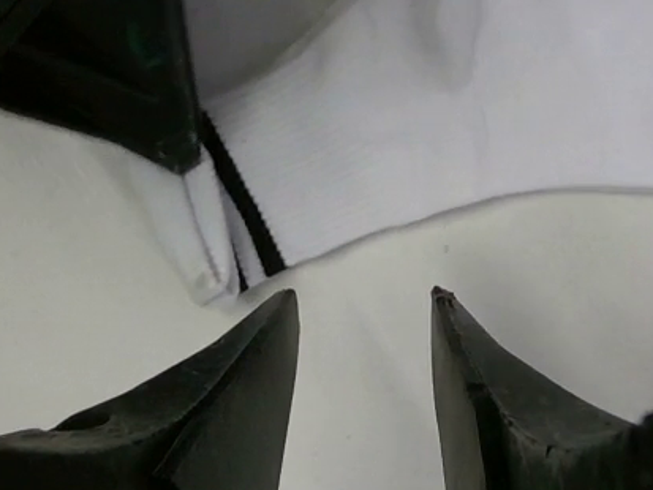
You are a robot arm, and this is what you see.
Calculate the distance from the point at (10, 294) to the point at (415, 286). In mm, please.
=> 174 millimetres
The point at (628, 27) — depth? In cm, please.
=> 21.4 centimetres
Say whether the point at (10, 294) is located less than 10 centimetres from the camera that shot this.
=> No
